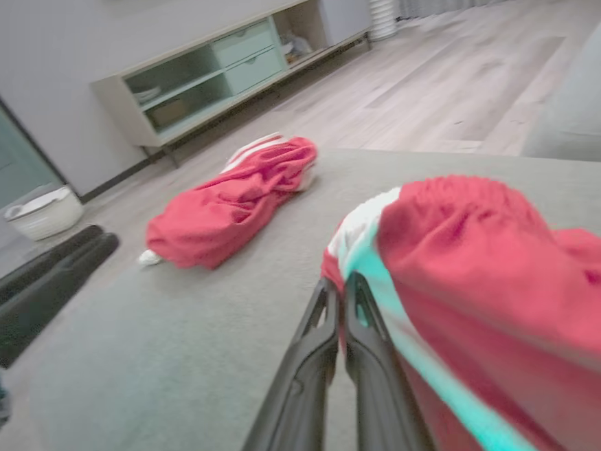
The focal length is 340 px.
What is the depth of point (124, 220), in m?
1.61
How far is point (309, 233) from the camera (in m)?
0.35
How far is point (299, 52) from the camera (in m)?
2.50
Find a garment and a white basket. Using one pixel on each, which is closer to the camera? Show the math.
Garment: at (213, 217), depth ≈ 34.1 cm
White basket: at (49, 215), depth ≈ 168.6 cm
Depths: 34.1 < 168.6
Closer to the camera: garment
